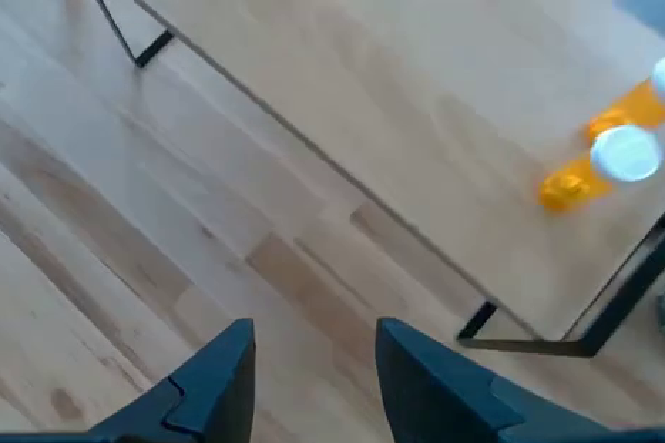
- Determine how far the end effector tips are from the orange bottle at pixel [622, 161]. Use centimetres.
- 18.4 cm
